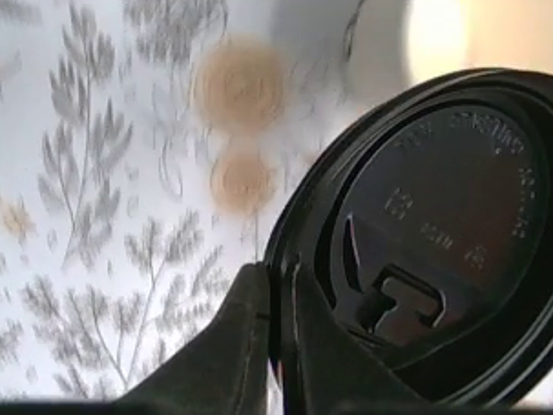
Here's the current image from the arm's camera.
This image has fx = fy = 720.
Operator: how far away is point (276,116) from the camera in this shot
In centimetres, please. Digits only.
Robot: 31.8
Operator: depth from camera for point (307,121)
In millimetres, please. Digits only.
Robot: 322
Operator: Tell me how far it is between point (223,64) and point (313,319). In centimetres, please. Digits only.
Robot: 21.6
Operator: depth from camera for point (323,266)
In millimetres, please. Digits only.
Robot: 145
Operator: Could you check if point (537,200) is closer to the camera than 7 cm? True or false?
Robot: False.
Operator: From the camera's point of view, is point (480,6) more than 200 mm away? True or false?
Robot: True.
